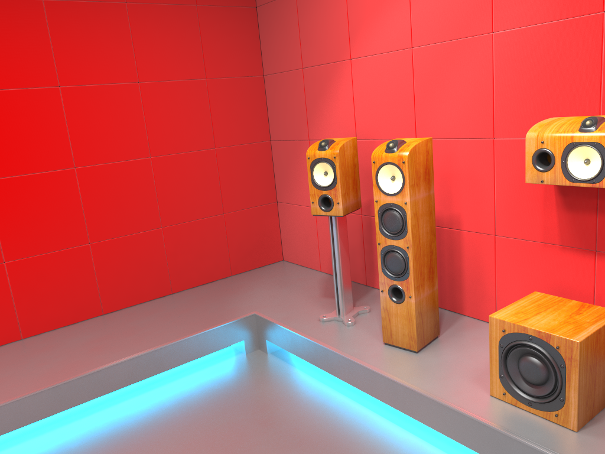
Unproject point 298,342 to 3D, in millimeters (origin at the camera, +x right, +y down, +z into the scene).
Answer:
(-22, 656, 2975)

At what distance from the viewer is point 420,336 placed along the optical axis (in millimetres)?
2609

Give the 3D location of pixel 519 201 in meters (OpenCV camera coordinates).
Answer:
(1.06, -0.13, 2.57)

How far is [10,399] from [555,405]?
243 cm

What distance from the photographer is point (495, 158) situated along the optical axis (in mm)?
2620

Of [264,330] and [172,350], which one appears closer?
[172,350]

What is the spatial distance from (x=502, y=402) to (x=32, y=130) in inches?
116

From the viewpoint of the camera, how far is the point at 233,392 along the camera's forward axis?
2.89 m

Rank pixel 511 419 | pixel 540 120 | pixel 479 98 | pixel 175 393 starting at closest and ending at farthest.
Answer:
1. pixel 511 419
2. pixel 540 120
3. pixel 479 98
4. pixel 175 393

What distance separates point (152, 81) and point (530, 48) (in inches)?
93.3

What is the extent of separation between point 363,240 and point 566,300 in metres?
1.55

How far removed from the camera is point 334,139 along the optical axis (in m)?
2.97

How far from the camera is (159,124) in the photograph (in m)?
3.62

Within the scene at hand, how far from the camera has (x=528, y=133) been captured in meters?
2.23

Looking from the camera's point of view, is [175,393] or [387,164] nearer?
[387,164]

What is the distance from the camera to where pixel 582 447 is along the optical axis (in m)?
1.83

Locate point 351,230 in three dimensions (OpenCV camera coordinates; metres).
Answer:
(0.34, 0.03, 3.63)

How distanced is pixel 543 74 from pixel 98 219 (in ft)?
8.98

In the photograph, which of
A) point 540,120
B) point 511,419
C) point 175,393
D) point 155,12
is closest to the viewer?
point 511,419

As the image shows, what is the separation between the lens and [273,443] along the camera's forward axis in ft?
7.95

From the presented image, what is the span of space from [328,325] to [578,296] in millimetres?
1305

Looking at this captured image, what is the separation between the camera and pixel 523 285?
2649mm

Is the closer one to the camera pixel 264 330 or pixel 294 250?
pixel 264 330
